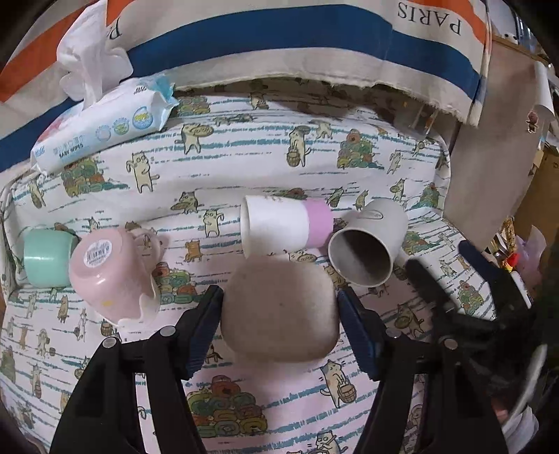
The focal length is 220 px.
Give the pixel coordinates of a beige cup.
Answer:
[280,311]

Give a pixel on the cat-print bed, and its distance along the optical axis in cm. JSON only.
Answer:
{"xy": [349, 402], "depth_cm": 15.0}

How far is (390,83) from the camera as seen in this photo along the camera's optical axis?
0.260 metres

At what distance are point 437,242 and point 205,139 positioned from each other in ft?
1.404

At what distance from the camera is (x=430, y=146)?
33.8 cm

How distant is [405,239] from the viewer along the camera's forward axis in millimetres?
331

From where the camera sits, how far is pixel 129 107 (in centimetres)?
15.5

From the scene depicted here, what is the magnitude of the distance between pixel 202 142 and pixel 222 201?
9.1 centimetres

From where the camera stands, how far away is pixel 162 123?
0.191 meters

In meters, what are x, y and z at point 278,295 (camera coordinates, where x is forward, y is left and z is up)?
(0.111, 0.000, -0.033)

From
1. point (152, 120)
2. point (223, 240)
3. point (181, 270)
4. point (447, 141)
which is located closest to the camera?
point (152, 120)

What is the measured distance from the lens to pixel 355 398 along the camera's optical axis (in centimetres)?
15.2

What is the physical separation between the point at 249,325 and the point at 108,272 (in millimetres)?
133

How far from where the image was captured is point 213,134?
22.1 cm

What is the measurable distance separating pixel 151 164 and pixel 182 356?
0.218 meters

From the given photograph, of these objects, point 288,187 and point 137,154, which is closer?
point 137,154

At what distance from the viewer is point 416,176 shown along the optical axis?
37.8 centimetres

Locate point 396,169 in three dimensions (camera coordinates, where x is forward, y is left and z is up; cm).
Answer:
(34.4, -21.9, 11.9)

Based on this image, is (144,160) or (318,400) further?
(144,160)
